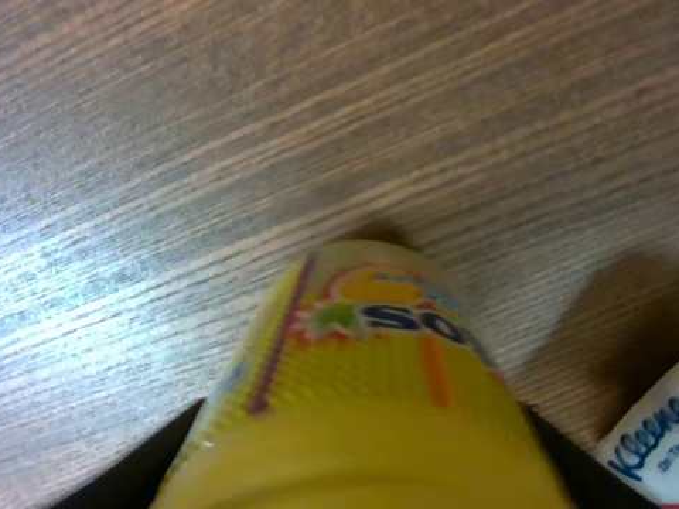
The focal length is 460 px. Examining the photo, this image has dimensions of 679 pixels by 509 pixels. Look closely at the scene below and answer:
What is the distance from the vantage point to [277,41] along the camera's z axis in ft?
0.403

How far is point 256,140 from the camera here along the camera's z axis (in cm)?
12.9

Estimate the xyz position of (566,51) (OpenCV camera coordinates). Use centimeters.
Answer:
(5.9, -5.3, 11.5)

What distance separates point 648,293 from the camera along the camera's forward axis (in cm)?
12.5

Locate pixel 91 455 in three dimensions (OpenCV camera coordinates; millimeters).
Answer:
(-81, 66, 154)

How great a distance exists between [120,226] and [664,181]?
153 millimetres

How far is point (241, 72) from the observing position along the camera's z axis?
125mm

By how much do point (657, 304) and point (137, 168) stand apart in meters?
0.153

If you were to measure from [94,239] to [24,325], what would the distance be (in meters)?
0.037

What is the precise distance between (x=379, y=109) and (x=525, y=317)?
0.072 metres

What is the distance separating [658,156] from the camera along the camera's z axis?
4.63 inches

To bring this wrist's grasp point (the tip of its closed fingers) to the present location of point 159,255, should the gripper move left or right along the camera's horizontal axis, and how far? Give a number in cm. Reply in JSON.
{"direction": "left", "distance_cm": 5.8}

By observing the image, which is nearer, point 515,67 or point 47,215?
point 515,67

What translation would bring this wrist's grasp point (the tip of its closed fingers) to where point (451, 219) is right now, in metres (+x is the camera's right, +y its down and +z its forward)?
(0.027, -0.044, 0.032)

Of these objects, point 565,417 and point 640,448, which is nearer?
point 640,448

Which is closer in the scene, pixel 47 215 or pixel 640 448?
pixel 640 448

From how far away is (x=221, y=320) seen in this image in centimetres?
14.0

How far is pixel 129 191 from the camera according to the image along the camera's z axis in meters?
0.135

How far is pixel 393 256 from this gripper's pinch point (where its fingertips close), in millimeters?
41

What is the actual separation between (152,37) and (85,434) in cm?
12.4

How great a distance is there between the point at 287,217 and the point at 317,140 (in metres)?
0.023

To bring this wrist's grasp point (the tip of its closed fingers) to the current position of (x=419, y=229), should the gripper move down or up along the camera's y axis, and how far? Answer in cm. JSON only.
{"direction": "up", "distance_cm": 4.1}

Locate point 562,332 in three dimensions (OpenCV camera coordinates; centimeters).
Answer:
(6.5, 2.3, 12.9)

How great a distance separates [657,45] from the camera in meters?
0.113

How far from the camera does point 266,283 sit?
136 mm
